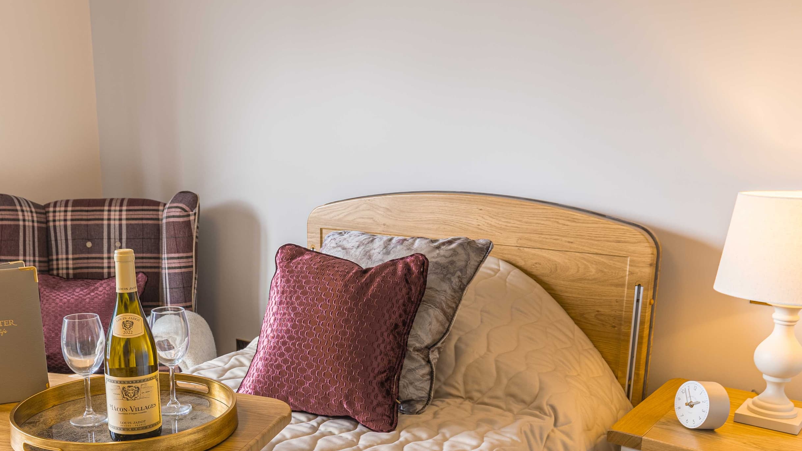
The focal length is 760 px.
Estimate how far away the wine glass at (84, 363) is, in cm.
131.2
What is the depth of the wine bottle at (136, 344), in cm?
121.0
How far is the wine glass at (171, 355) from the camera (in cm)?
141.3
